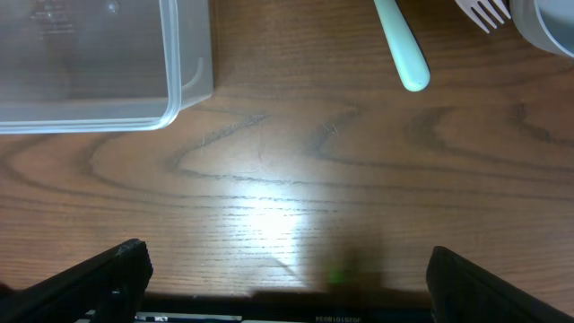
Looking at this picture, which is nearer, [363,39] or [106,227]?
[363,39]

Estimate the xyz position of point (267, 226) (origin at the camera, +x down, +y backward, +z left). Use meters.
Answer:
(0.067, -0.293, 0.017)

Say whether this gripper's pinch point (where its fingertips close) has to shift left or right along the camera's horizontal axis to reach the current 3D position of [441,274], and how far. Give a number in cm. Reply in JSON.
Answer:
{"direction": "right", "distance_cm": 4.7}

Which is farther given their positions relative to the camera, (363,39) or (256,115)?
(256,115)

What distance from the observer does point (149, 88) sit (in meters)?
0.266

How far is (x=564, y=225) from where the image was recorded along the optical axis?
0.259 metres

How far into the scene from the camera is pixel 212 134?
0.892 feet

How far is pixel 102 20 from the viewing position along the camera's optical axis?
25.3 centimetres

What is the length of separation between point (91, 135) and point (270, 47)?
0.645 feet

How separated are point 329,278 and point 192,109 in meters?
0.218

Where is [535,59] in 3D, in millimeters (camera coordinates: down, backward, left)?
(-79, -226, -198)

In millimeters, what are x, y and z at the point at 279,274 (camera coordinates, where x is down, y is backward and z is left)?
(120, -307, 5)

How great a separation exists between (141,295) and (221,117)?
193 mm

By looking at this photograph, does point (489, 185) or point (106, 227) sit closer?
point (489, 185)

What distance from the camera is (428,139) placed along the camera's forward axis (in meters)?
0.252

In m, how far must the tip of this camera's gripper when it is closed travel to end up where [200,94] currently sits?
0.182

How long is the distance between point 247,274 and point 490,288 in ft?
0.903

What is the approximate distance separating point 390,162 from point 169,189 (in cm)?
21.5

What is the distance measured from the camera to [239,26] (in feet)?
0.799

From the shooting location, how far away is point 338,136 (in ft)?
0.853

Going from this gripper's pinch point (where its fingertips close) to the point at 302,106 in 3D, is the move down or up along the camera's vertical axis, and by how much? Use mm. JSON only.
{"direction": "up", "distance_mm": 82}

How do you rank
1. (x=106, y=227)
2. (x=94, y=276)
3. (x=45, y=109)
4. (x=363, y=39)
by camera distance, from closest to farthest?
1. (x=94, y=276)
2. (x=363, y=39)
3. (x=45, y=109)
4. (x=106, y=227)

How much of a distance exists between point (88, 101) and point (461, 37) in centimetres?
33.3

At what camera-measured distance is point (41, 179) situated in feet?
1.005

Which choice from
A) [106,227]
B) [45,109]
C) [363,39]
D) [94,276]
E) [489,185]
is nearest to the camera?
[94,276]

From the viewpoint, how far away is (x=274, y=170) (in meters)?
0.275

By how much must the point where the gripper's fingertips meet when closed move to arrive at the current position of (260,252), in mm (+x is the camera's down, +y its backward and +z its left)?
(61, -207, 24)
